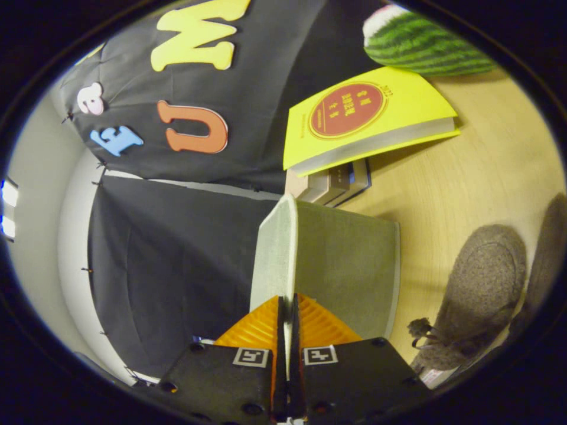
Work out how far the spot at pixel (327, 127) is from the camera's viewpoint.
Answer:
It's 261 millimeters away.
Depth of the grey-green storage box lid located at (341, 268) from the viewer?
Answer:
Looks like 190 millimeters.
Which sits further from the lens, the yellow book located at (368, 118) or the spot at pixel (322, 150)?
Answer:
Probably the spot at pixel (322, 150).
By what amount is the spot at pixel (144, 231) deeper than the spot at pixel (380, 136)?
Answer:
Depth difference is 743 millimeters.
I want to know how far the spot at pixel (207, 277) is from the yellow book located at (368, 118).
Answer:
Roughly 1064 millimeters in a straight line.
